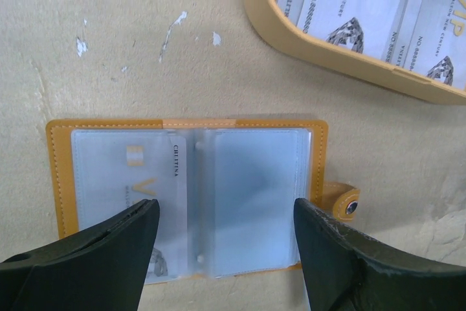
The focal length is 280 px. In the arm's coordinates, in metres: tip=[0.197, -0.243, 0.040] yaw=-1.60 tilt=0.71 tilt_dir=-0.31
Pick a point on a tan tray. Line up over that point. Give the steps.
Tan tray: pixel (413, 81)
Going straight down, the gripper lands at: (220, 196)
Gap right in the image ≈ 0.098 m
Gap up in the image ≈ 0.066 m
Image right, in the arm's axes = (cos(yaw), sin(yaw)) = (cos(-1.60), sin(-1.60)) = (-0.029, -1.000)
Image up, in the arm's axes = (-sin(yaw), cos(yaw)) = (1.000, -0.029)
Move = gap right × image right + gap up × image up = 0.098 × (-0.029, -1.000) + 0.066 × (1.000, -0.029) = (0.063, -0.100) m
Target = tip + move = (0.197, -0.243) + (0.063, -0.100) = (0.260, -0.343) m
Length of the move = √(0.063² + (-0.100)²) = 0.118 m
Lined up before moving (within 0.02 m)? 0.118 ≥ 0.02, so no
